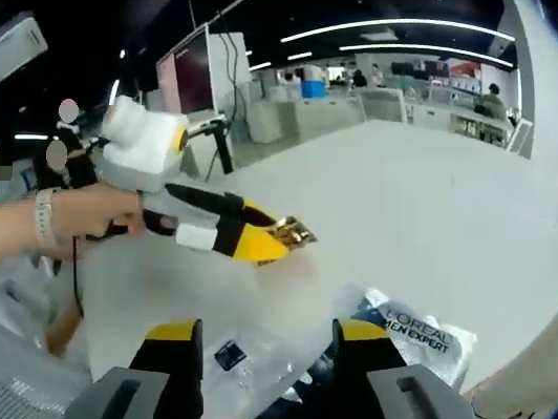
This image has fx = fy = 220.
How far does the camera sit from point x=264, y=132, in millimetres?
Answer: Looks like 3383 mm.
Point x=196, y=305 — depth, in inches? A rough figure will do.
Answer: That's 8 in.
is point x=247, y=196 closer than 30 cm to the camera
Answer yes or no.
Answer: No
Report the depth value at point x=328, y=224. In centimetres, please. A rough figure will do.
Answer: 28 cm or so.
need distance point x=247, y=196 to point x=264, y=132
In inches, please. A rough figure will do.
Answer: I'd say 127 in.
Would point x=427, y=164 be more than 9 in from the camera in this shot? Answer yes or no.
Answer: Yes
